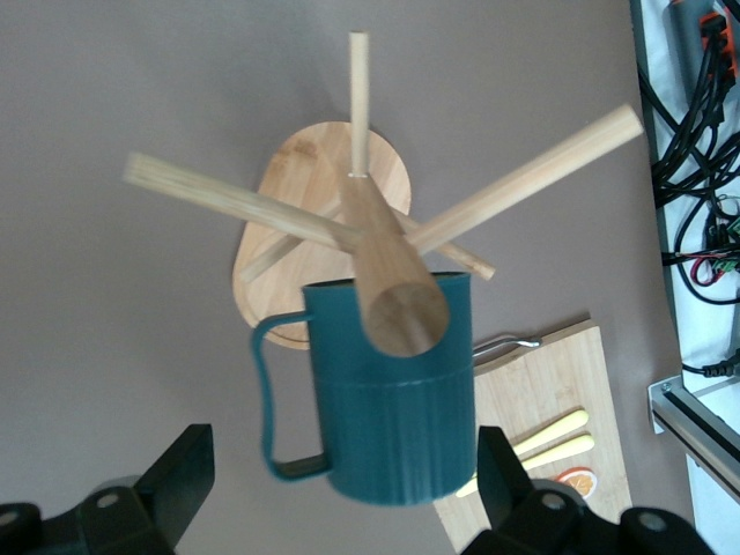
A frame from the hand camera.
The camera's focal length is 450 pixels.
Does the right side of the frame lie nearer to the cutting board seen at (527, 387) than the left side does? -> yes
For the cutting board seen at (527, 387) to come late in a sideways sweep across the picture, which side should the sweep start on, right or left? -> left
